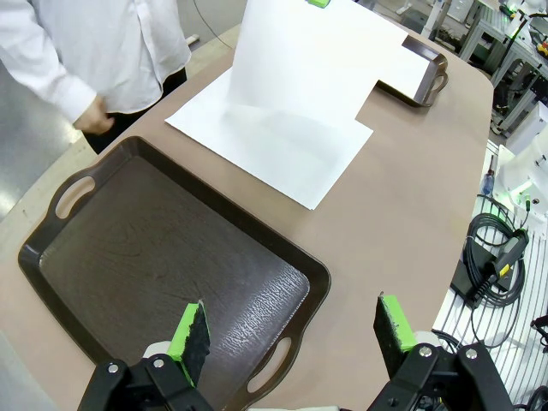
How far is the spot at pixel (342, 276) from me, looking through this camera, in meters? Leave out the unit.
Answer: 0.420
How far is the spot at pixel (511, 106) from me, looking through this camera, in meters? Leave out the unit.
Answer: 1.563
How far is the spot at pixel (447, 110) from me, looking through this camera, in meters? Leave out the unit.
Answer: 0.603
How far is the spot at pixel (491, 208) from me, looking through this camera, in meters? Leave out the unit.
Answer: 0.680
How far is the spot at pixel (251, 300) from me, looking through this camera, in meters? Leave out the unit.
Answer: 0.388
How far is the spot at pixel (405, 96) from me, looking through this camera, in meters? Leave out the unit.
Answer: 0.564
